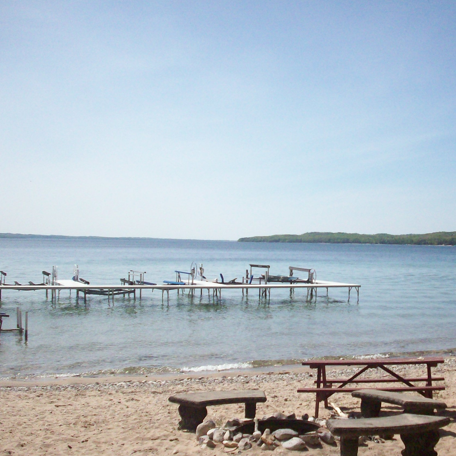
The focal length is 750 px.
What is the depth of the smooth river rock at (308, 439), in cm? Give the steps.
Opposite edges: (298, 437), (319, 437)
Real size ≈ 21.0 cm
Size in pixels = 319 - 298 = 21 px
Depth = focal length * real size / size in pixels = 750 * 21.0 / 21 = 750.0 cm
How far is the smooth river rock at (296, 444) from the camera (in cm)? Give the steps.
Opposite edges: (281, 443), (305, 443)
Real size ≈ 24.0 cm
Size in pixels = 305 - 281 = 24 px
Depth = focal length * real size / size in pixels = 750 * 24.0 / 24 = 750.0 cm
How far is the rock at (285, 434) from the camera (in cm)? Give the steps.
Opposite edges: (273, 435), (298, 433)
Real size ≈ 26.9 cm
Size in pixels = sqrt((298 - 273)^2 + (435 - 433)^2) = 25 px
Depth = focal length * real size / size in pixels = 750 * 26.9 / 25 = 807.0 cm
